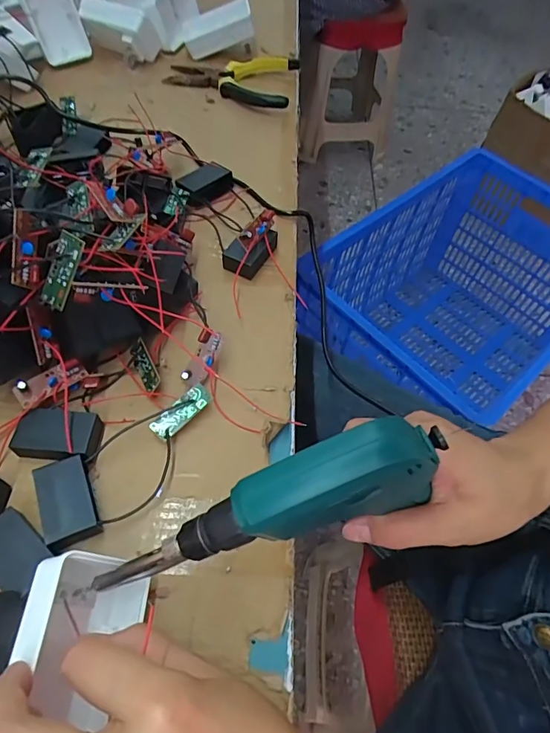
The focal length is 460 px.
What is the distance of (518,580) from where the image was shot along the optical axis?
1.161 ft

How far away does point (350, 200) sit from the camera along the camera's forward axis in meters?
1.569

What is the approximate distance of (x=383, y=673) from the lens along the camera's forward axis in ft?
1.729

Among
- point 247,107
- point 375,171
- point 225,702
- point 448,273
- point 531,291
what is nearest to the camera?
point 225,702

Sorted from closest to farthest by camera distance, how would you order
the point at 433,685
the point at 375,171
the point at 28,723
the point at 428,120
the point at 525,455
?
the point at 28,723 < the point at 525,455 < the point at 433,685 < the point at 375,171 < the point at 428,120

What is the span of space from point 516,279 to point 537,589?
111.8 cm

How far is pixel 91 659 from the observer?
182mm

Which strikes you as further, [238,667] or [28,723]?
[238,667]

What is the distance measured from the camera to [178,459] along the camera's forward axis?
0.304 m

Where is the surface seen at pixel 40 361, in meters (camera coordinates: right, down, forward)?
(-0.157, -0.003, 0.306)

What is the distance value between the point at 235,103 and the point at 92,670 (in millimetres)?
551

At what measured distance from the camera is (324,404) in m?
0.492

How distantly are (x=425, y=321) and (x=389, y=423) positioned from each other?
1211 mm

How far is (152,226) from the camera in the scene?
1.205ft

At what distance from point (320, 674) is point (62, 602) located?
0.662 meters

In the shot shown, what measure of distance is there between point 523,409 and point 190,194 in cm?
111.3

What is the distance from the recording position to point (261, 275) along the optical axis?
39.7 centimetres

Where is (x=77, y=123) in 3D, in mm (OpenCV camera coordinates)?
(-199, -245, 460)

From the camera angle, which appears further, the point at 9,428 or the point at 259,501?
the point at 9,428

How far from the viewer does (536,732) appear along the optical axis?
307mm

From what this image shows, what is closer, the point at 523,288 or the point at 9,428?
the point at 9,428

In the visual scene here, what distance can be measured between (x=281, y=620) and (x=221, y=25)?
2.167 feet

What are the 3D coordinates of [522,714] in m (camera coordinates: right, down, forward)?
(0.172, 0.242, 0.318)
